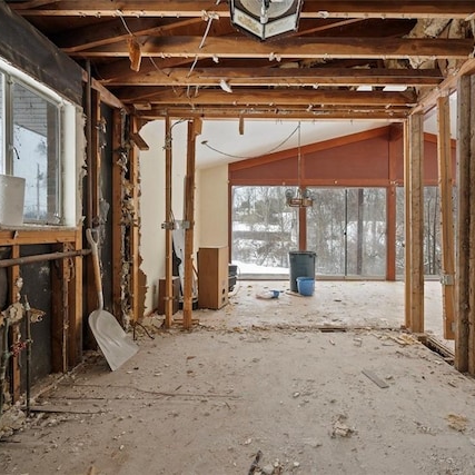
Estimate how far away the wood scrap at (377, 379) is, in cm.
235.0
